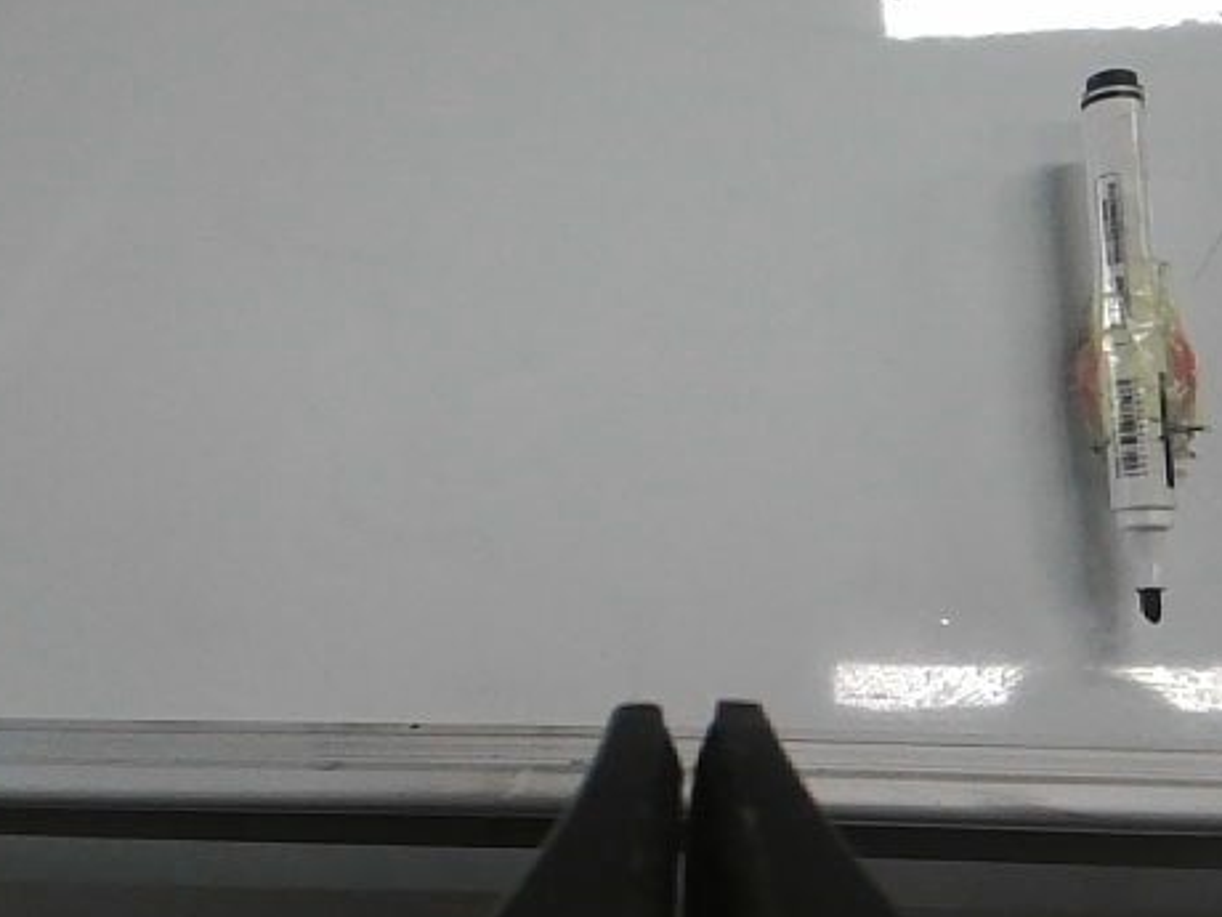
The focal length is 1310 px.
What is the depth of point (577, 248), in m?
0.356
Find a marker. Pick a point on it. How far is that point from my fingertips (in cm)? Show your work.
Where the fingertips would meet: at (682, 798), depth ≈ 11.6 cm
Marker: at (1138, 373), depth ≈ 31.1 cm
Ahead = object depth − fingertip depth = 31.1 − 11.6 = 19.5 cm
Right of the fingertips ≈ 10.7 cm
Down from the fingertips ≈ -4.5 cm
Total distance = √(ahead² + right² + down²) = √(19.5² + 10.7² + (-4.5)²) = 22.7 cm
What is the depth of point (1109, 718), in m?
0.316
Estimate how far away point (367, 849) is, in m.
0.323
